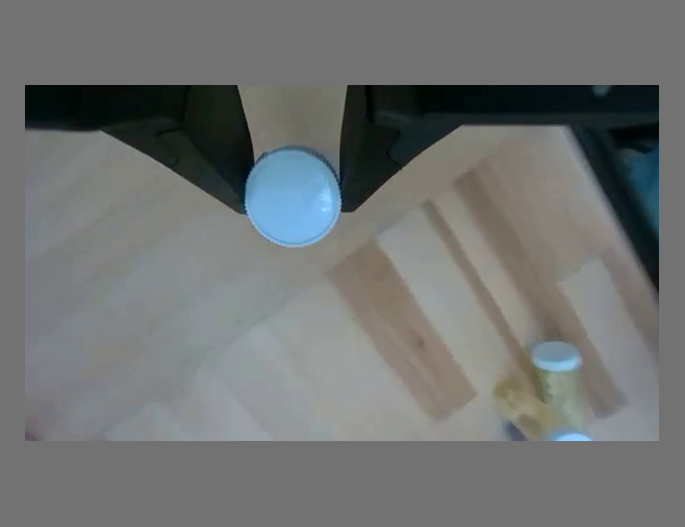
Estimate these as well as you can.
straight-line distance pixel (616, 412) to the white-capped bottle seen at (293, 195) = 30.3 cm
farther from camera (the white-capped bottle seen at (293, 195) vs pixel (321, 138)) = pixel (321, 138)
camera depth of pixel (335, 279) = 23.0 cm
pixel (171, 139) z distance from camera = 6.3 cm
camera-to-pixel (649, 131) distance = 23.7 cm
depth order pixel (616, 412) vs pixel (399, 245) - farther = pixel (616, 412)
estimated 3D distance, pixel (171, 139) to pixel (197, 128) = 0.6 cm
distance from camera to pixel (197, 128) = 6.7 cm
